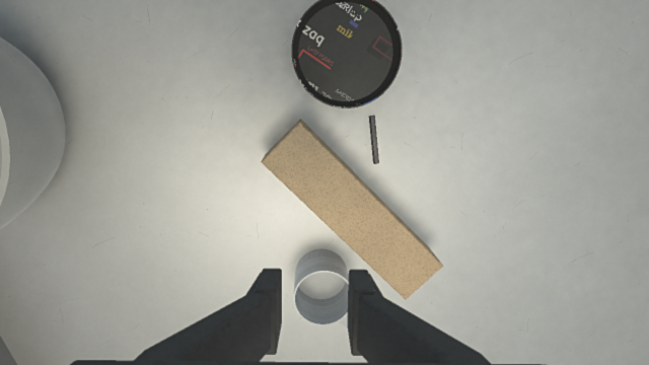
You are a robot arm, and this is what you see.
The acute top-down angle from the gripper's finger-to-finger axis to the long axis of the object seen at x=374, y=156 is 82°.
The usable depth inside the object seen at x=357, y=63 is 0.9 centimeters.
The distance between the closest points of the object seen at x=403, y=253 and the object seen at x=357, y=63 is 1.8 centimeters.
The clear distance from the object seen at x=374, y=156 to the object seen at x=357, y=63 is 1.2 centimeters.
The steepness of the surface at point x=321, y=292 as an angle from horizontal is 0°.
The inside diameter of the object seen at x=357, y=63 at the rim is 7.6 centimeters.
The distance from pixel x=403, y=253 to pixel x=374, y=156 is 7.6 centimeters.
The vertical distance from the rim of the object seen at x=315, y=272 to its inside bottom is 3.7 centimeters.
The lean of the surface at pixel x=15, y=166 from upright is 1°.
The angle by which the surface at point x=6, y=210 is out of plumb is 2°.
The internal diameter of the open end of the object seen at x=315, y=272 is 4.1 centimeters.
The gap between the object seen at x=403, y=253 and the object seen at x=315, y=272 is 1.8 centimeters.
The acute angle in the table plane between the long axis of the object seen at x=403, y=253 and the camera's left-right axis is 45°.
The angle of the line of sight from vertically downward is 13°.
